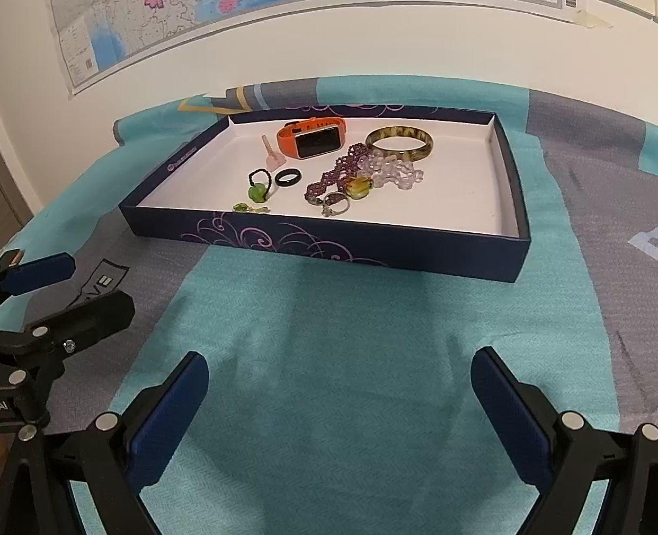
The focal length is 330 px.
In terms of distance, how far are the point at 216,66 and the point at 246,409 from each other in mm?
457

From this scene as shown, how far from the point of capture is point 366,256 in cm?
17.9

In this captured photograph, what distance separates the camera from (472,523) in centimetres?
8.3

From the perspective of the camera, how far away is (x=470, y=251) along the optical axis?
15.2cm

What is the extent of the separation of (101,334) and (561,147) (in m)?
0.383

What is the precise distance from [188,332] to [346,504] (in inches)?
4.84

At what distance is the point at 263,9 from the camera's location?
312 millimetres

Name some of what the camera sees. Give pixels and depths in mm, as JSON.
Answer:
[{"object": "bedspread", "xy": [336, 374], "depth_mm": 141}, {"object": "box", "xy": [505, 193], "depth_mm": 200}]

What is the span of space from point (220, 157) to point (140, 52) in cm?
33.1

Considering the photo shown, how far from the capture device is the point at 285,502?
0.102 metres

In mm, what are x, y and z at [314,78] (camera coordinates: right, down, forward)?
(-19, -237, 359)

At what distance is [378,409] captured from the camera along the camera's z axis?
126 mm

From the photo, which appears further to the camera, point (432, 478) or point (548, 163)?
point (548, 163)

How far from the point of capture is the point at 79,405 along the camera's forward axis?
0.138 m

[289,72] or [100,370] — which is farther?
[289,72]

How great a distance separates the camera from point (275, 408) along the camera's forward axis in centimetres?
13.3

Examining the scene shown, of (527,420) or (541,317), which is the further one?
(541,317)

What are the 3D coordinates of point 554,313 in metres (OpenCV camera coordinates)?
(0.117, 0.024, 0.139)
